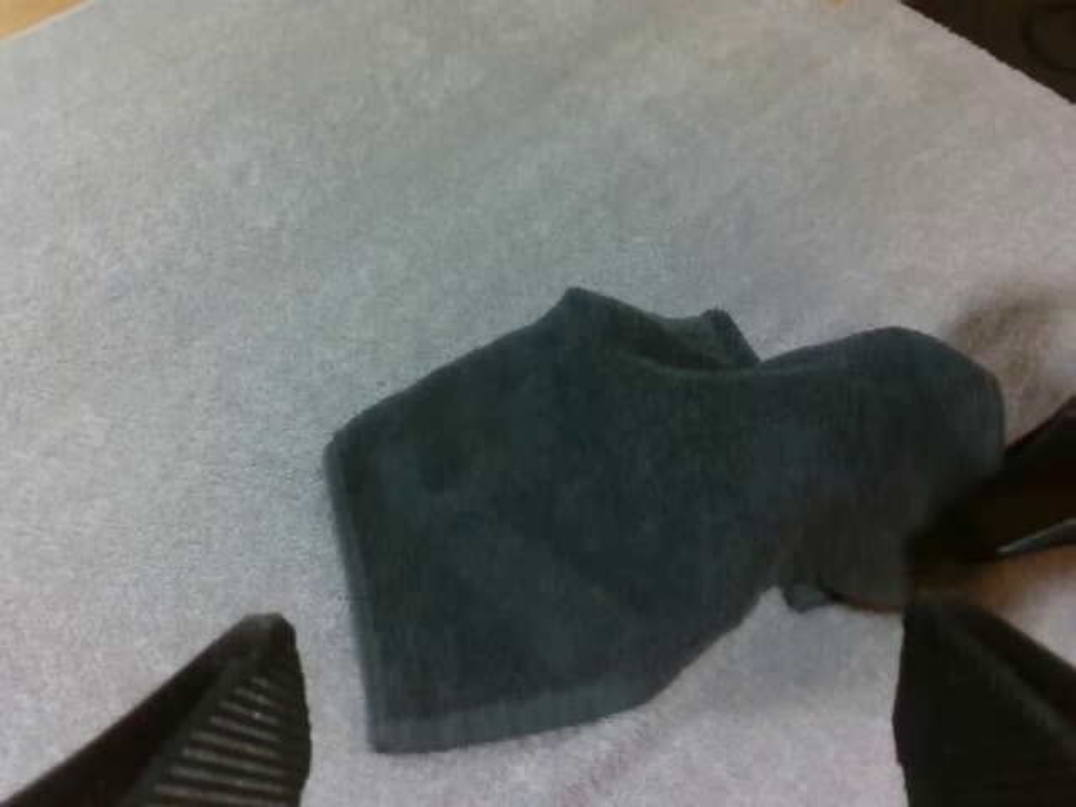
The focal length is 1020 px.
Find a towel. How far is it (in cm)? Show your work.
Pixel: (639, 523)
Opposite edges: (341, 553), (1003, 421)
Size in pixels = √((1003 - 341)² + (553 - 421)²) = 675 px
Real size ≈ 27.4 cm
Depth = focal length × real size / size in pixels = 1020 × 27.4 / 675 = 41.4 cm
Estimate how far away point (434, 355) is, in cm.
47.7
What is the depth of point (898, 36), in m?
0.63
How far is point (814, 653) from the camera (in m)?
0.41
